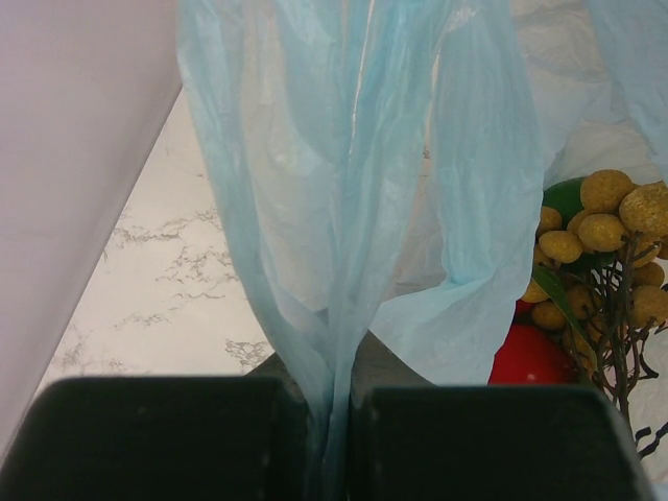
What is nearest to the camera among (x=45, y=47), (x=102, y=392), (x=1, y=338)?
(x=102, y=392)

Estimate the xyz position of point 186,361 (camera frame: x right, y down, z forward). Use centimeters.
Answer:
(-16.4, 11.7, 43.6)

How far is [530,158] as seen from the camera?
0.224m

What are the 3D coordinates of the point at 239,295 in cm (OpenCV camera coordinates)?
(-10.5, 4.6, 43.0)

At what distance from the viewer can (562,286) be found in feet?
0.842

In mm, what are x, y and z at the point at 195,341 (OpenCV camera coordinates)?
(-155, 96, 437)

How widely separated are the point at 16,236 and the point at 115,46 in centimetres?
23.5

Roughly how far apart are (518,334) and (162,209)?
413mm

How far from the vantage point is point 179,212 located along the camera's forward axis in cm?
48.1

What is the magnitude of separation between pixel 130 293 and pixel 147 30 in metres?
0.311

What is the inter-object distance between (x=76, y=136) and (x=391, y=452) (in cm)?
53.6

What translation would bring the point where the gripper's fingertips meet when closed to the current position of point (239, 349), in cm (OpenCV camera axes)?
(-10.1, 8.1, 26.8)

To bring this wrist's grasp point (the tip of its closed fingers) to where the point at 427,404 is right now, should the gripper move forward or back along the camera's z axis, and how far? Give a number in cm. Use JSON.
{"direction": "back", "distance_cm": 11.7}

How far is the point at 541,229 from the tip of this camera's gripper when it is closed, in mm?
179

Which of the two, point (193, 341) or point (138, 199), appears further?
point (138, 199)

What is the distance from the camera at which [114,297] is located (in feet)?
1.604

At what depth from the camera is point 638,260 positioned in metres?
0.241

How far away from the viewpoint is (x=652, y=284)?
25.1 centimetres

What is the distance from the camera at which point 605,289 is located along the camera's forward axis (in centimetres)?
25.4

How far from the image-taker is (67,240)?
1.596ft

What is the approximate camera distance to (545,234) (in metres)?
0.257

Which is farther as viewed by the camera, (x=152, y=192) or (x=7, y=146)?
(x=152, y=192)

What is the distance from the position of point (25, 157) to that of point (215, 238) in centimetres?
20.7

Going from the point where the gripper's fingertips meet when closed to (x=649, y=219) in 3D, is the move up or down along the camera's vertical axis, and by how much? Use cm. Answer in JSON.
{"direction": "up", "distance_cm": 3.6}

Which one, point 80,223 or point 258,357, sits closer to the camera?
point 258,357

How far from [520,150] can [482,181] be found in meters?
0.033

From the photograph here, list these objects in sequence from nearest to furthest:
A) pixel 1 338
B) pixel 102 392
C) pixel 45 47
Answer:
pixel 102 392
pixel 45 47
pixel 1 338
